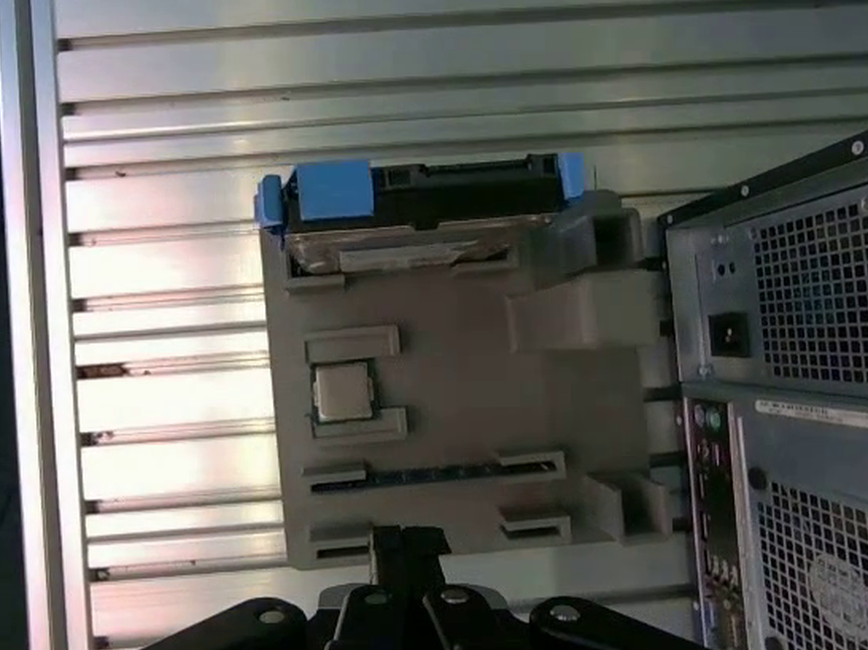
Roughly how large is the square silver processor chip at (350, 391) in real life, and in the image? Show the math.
Actual size ≈ 3.3 cm
Edge pixels: (313, 394), (372, 390)
Size in pixels = sqrt((372 - 313)^2 + (394 - 390)^2) = 59 px
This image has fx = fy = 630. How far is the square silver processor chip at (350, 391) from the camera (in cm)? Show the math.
Depth = focal length * actual size / size in pixels = 630 * 3.3 / 59 = 35.2 cm
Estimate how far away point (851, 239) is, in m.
0.254
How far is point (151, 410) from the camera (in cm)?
37.4
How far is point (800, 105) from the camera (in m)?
0.391
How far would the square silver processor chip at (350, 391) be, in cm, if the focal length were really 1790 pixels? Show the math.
Depth = focal length * actual size / size in pixels = 1790 * 3.3 / 59 = 100.1 cm
